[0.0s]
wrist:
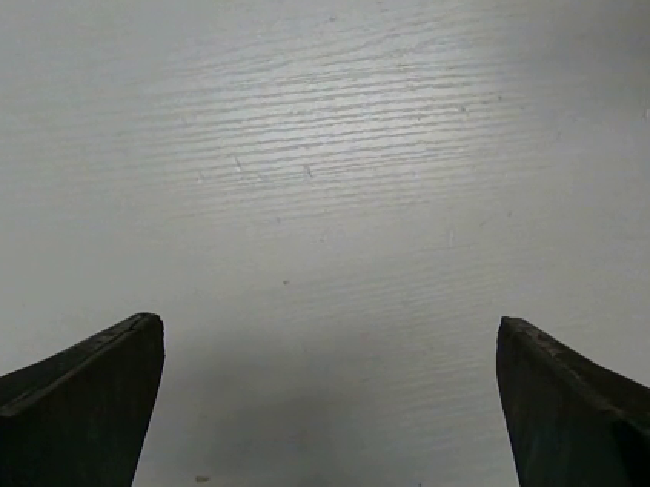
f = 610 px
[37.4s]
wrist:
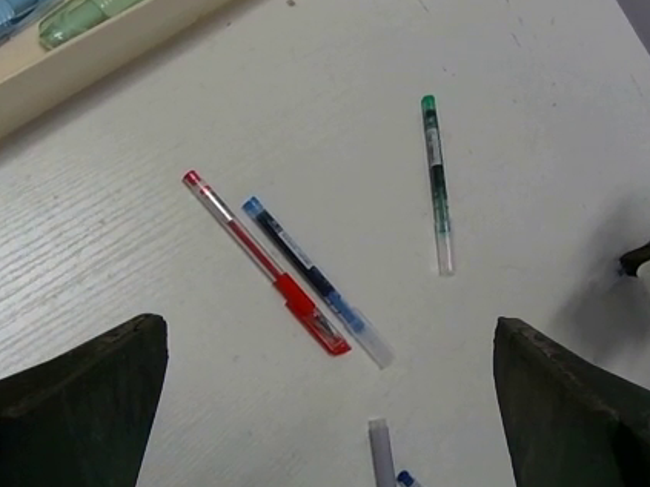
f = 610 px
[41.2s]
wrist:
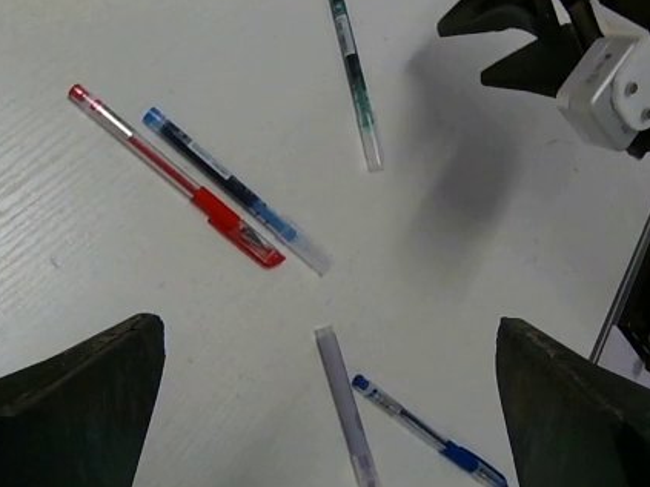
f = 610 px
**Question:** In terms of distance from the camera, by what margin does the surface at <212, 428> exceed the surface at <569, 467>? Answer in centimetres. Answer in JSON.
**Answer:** {"value_cm": 23.5}

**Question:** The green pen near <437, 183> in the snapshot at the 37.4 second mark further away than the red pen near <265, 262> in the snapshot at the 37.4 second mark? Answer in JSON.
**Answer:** {"value": true}

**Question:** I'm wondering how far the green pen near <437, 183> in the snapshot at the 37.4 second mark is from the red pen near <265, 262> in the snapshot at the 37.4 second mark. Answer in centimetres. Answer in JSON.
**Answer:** {"value_cm": 15.7}

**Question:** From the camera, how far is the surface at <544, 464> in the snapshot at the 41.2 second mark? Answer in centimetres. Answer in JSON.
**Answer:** {"value_cm": 10.8}

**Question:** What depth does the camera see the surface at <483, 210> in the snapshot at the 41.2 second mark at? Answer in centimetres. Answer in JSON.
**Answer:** {"value_cm": 47.8}

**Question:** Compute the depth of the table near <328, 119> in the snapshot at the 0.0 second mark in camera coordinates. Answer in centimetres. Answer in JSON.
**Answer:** {"value_cm": 28.3}

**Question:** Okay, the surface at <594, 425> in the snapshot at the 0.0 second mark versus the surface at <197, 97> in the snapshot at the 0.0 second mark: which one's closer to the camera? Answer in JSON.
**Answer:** {"value": "surface at <594, 425> in the snapshot at the 0.0 second mark"}

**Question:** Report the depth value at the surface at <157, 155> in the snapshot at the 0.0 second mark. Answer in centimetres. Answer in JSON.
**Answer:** {"value_cm": 28.1}

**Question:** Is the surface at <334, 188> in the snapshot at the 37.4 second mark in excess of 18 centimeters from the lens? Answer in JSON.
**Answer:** {"value": true}

